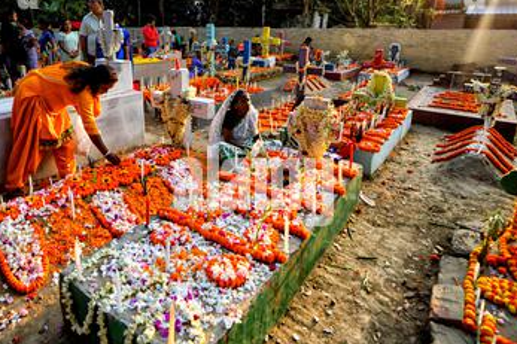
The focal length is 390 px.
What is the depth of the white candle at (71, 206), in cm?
470.5
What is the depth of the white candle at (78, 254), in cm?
321.2
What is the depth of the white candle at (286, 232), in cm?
374.8
